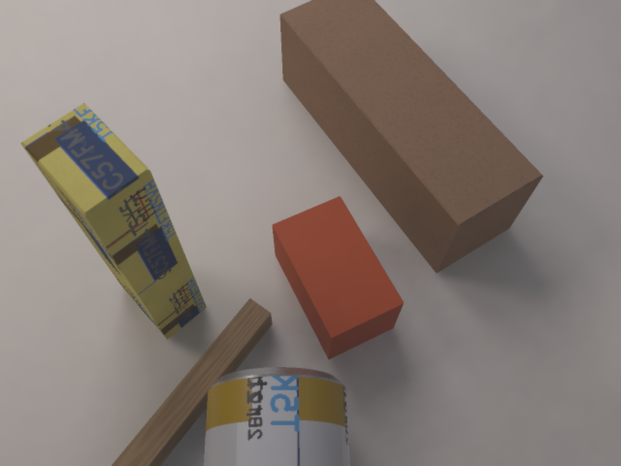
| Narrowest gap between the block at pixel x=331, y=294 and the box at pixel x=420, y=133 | 33 millimeters |
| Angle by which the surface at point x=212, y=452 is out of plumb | 34 deg |
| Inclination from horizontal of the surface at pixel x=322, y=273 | 0 deg |
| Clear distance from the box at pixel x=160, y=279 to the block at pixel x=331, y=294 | 49 millimeters |
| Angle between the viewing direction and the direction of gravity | 28 deg |
